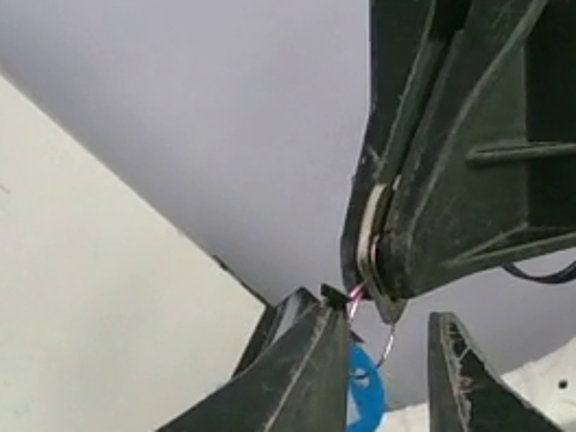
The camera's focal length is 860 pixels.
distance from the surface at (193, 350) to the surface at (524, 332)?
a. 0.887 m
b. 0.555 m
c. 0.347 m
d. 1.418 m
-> c
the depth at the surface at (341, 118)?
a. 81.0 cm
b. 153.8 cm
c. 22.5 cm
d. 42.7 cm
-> a
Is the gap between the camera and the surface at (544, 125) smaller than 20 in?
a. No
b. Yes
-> b
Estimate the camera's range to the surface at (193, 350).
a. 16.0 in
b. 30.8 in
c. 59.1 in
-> b
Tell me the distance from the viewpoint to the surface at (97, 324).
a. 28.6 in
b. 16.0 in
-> a
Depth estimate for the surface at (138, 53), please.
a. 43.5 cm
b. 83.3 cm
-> b
